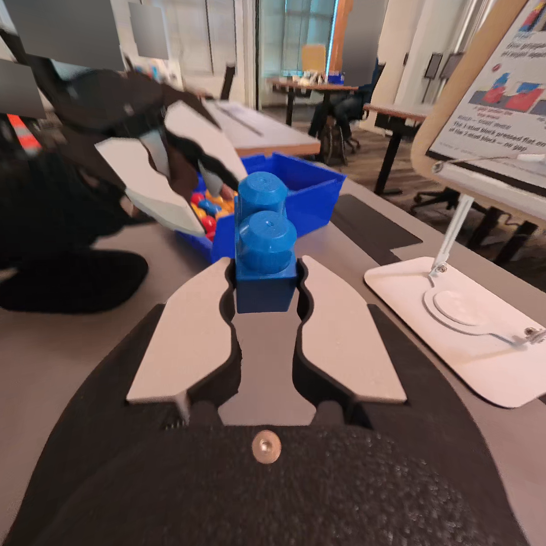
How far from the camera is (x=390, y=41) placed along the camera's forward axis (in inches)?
170.12

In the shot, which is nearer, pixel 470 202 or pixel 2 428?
pixel 2 428

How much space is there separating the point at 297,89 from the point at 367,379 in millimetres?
3884

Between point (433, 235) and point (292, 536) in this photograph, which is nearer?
point (292, 536)

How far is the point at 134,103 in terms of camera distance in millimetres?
175

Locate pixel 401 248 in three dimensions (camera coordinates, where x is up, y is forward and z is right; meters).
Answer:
(0.046, 0.468, 0.243)

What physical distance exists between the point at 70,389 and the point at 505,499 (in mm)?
326

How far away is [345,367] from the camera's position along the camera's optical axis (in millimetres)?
70

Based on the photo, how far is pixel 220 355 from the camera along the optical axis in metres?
0.07

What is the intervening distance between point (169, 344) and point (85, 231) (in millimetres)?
282

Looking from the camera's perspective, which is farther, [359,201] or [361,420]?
[359,201]

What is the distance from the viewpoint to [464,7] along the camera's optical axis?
3723 mm

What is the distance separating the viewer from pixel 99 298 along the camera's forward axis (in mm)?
316

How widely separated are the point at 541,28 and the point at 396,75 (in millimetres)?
5594

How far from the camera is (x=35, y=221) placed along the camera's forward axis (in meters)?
0.26

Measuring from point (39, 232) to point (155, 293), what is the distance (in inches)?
5.70

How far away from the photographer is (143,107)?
17.5 cm

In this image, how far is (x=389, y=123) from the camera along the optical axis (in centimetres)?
193.4

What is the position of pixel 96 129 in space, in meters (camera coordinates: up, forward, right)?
(0.097, 0.163, -0.120)

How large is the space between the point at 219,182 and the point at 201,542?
0.22 m

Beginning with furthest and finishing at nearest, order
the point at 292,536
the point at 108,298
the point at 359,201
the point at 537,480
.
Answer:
the point at 359,201, the point at 108,298, the point at 537,480, the point at 292,536

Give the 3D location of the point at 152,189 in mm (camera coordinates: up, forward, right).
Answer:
(54, 156, -78)

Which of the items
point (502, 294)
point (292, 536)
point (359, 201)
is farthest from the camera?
point (359, 201)
